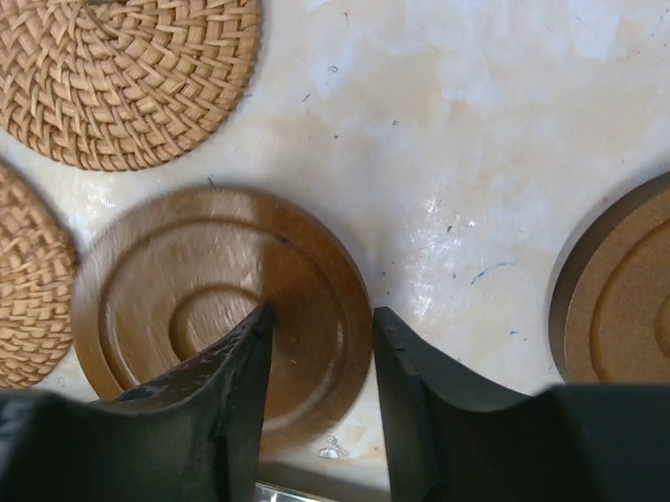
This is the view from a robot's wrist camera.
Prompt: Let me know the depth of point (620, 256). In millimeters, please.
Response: 137mm

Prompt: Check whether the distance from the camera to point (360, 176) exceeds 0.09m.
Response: Yep

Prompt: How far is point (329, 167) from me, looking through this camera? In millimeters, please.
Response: 139mm

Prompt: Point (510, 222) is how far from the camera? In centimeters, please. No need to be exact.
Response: 14cm

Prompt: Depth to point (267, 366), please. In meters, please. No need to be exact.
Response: 0.12m

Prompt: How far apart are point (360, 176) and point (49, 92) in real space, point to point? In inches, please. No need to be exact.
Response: 4in

